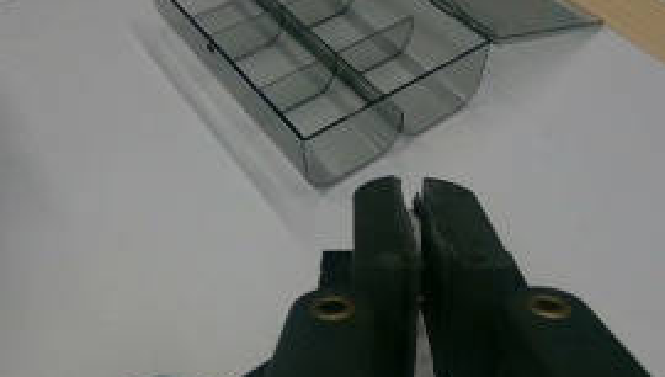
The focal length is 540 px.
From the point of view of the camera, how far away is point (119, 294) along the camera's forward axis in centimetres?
25.0

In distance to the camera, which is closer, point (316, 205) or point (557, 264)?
point (557, 264)

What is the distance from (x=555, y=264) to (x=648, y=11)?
245mm

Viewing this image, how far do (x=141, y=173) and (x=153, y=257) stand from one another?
0.055 meters

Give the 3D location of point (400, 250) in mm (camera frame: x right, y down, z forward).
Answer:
(11, 9, 82)

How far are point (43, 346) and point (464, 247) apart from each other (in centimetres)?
22.1

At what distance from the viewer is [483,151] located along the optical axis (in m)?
0.292

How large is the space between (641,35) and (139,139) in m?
0.335

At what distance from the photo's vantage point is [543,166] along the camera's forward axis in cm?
28.4

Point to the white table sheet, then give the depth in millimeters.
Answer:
(28,267), 262 millimeters

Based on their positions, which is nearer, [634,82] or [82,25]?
[634,82]

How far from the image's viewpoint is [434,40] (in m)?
0.322

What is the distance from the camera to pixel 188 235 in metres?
0.268

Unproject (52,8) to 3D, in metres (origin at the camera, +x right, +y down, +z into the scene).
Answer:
(-0.196, -0.127, 0.388)

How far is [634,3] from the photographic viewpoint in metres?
0.384

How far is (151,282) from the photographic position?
25.3 centimetres

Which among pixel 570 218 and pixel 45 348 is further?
pixel 570 218

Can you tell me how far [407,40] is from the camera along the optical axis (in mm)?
334
